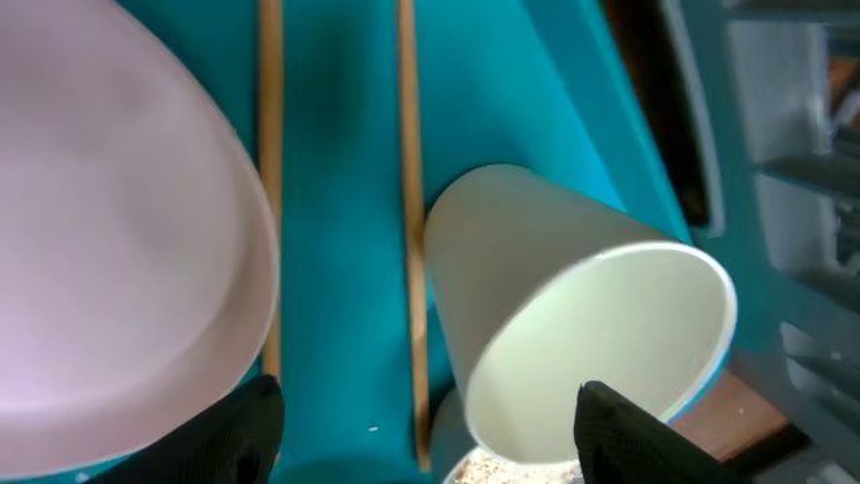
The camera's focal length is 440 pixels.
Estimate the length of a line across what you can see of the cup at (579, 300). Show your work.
True size: about 6.8 cm
Opposite edges: (445, 334), (719, 265)
Size in the image = sqrt((719 - 445)^2 + (334 - 265)^2) = 283 px
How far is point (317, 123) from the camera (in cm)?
14.6
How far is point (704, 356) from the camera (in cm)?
12.0
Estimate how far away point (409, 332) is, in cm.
19.9
